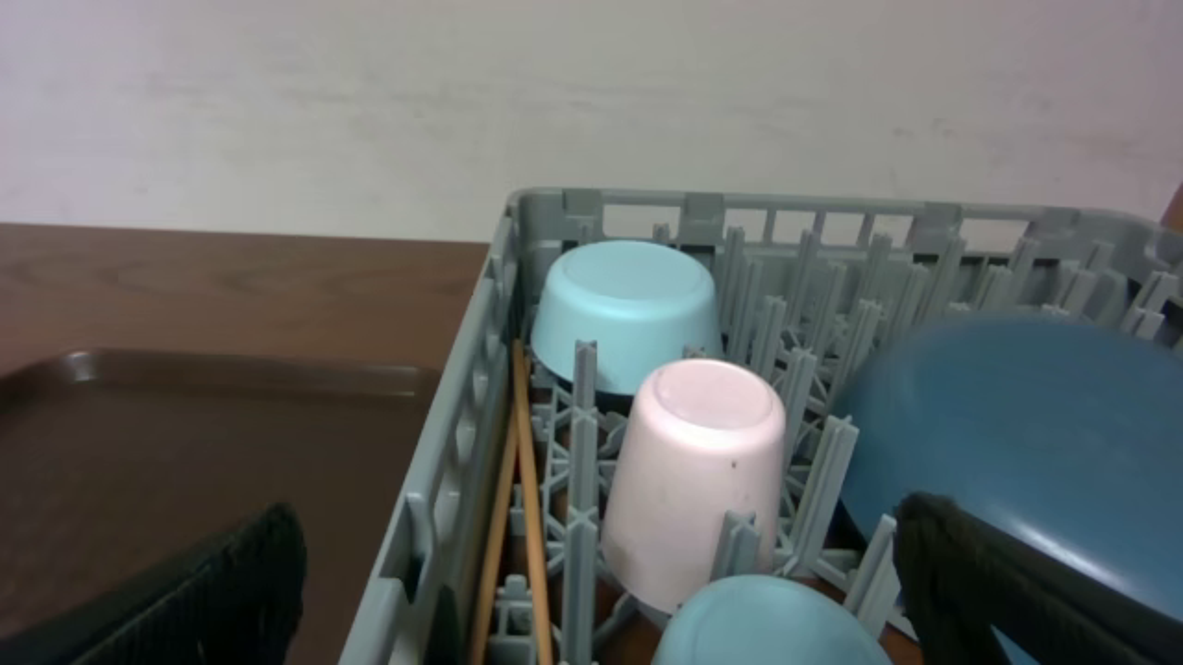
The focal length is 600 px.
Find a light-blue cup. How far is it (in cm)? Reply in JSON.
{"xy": [625, 302], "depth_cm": 31.8}
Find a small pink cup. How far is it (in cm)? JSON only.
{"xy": [705, 436], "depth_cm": 20.8}
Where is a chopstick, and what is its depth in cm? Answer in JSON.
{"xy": [536, 545], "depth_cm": 26.8}
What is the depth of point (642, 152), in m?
0.57
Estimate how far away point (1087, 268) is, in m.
0.47
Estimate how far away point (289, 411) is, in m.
0.38
